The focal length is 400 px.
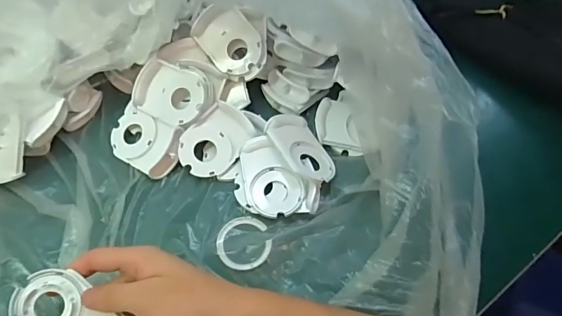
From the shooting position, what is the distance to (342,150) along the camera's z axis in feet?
1.406

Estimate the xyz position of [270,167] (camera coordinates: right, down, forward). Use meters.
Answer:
(-0.010, 0.010, 0.403)

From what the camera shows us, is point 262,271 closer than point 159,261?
No

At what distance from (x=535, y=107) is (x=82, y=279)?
484 mm

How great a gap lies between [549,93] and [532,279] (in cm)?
88.2

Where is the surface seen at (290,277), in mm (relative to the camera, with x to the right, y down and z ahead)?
(9, 107, 357)

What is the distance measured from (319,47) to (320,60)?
0.051 feet

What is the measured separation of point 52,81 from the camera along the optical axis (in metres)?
0.402

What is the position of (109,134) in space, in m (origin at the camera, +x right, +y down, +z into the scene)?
(-0.188, -0.026, 0.438)

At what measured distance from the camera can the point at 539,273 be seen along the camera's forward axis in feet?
3.634

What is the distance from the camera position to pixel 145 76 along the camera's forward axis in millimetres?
428

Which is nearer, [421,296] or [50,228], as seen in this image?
[421,296]

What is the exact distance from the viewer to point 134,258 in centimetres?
29.8

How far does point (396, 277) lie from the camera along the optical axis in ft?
1.028

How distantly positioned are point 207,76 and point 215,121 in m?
0.054

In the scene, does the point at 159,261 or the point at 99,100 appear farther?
the point at 99,100

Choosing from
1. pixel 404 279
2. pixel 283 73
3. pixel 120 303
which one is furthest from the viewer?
pixel 283 73

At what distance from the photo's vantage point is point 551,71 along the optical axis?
45.5 centimetres

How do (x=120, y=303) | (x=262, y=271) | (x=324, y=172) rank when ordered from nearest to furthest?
1. (x=120, y=303)
2. (x=262, y=271)
3. (x=324, y=172)

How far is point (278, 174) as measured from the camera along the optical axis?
15.79 inches

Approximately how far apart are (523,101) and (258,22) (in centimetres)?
31.7

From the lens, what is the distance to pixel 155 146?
417 millimetres

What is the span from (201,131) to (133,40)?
0.391ft
